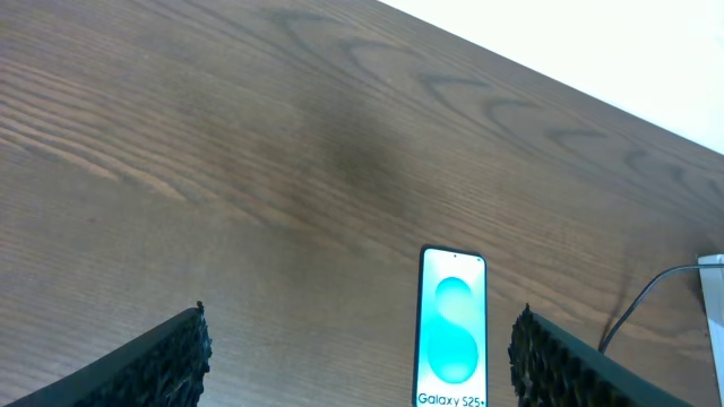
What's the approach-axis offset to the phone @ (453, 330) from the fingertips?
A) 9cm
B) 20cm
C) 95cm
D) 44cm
B
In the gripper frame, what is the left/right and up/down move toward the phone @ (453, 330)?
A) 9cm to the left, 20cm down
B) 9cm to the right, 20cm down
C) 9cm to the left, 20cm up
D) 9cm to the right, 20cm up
B
